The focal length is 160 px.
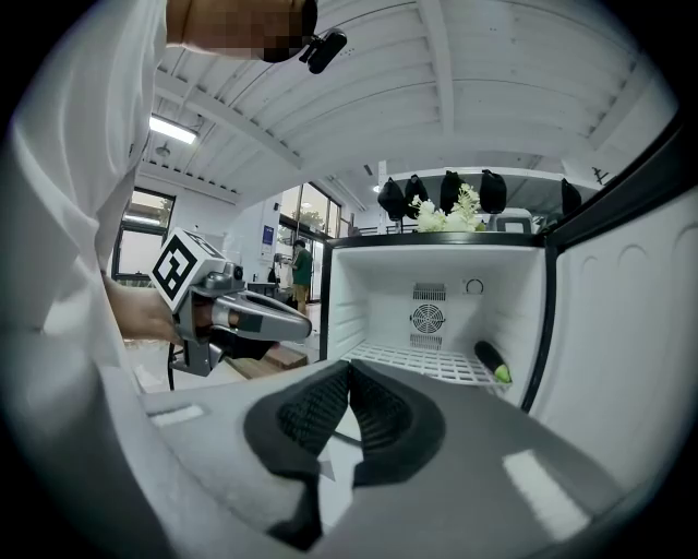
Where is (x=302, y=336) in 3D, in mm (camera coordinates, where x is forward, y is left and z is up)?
(169, 51, -63)

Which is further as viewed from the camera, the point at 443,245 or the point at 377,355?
the point at 377,355

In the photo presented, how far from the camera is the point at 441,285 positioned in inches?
16.53

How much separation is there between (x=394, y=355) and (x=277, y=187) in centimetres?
302.1

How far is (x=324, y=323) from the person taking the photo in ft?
1.096

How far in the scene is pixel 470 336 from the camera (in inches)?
14.73

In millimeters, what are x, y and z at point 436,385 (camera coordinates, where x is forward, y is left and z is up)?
(66, -42, -51)

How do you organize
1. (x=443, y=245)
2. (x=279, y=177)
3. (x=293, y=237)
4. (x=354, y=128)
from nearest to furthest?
(x=443, y=245)
(x=354, y=128)
(x=279, y=177)
(x=293, y=237)

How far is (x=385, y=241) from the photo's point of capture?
0.920 feet

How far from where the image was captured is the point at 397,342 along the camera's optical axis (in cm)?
46.6

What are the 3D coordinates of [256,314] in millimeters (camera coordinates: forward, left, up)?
(149, 92, -36)

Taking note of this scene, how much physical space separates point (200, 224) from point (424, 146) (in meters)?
3.699

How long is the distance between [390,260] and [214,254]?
1.029 ft

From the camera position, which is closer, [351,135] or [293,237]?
[351,135]

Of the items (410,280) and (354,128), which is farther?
(354,128)

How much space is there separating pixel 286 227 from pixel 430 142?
157.26 inches

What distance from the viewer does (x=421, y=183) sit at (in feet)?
2.773

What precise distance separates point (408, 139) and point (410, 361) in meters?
2.110

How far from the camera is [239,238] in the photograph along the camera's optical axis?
9.479 feet

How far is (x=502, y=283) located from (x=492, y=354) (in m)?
0.161

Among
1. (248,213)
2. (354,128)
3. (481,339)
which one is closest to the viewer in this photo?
(481,339)

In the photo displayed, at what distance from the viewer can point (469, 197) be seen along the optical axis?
0.659ft

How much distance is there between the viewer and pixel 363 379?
0.287ft
